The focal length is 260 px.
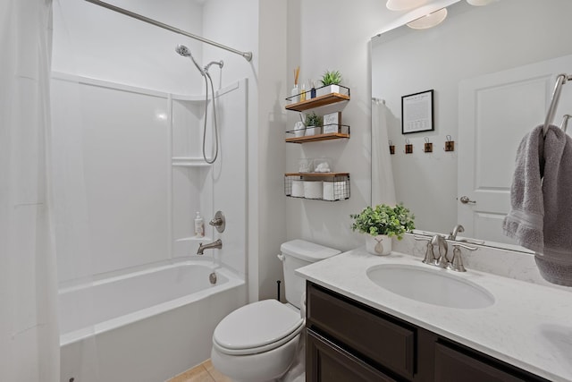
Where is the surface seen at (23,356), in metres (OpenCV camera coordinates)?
(-1.02, 0.65, 1.02)

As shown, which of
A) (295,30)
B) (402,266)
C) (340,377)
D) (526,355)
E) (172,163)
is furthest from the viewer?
(172,163)

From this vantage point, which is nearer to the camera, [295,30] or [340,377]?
[340,377]

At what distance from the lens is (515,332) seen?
698 millimetres

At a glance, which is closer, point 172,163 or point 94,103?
point 94,103

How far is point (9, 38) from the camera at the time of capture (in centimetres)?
97

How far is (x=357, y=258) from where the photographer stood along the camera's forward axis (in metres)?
1.30

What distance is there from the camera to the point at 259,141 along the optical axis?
73.4 inches

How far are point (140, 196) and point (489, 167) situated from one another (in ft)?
7.92

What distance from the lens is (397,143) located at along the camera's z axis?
4.60 ft

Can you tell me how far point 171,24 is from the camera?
7.98 feet

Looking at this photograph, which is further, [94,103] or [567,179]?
[94,103]

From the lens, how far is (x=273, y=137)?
194 cm

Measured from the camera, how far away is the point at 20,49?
3.30 ft

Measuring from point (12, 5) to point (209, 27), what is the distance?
5.77 feet

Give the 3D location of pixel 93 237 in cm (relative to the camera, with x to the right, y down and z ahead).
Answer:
(-149, 36, 202)

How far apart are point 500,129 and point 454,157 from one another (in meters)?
0.19

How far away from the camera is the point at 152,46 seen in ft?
7.69

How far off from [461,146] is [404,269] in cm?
61

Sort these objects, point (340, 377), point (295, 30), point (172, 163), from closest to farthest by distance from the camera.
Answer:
point (340, 377) → point (295, 30) → point (172, 163)

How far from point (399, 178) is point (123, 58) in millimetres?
2367

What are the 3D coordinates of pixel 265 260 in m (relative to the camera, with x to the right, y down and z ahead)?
(-0.15, 0.51, 1.90)

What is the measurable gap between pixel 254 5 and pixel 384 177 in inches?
60.1
